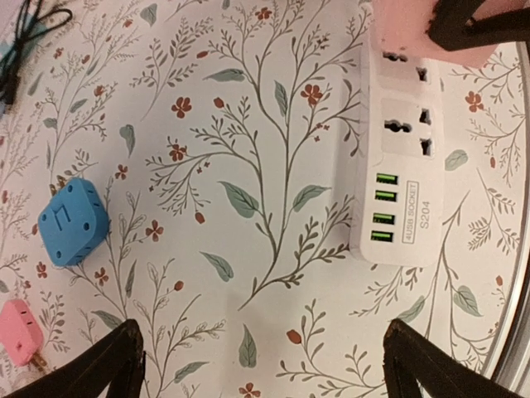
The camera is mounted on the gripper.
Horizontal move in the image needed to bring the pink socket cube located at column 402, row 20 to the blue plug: left.
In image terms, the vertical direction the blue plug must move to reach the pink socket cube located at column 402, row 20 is up.
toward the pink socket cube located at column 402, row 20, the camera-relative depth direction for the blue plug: closer
